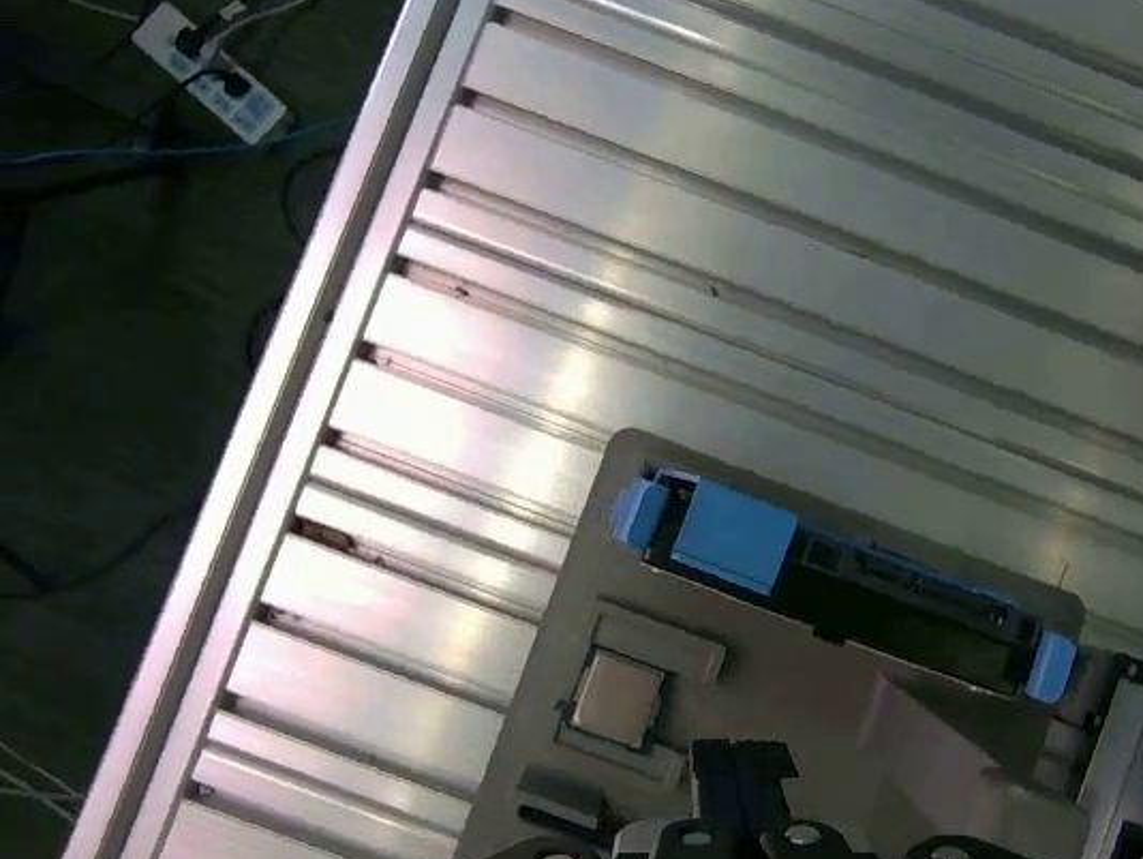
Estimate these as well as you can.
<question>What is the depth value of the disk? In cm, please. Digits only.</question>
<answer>21</answer>
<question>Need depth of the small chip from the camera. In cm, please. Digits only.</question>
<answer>34</answer>
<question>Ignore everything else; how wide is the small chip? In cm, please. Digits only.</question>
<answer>3</answer>
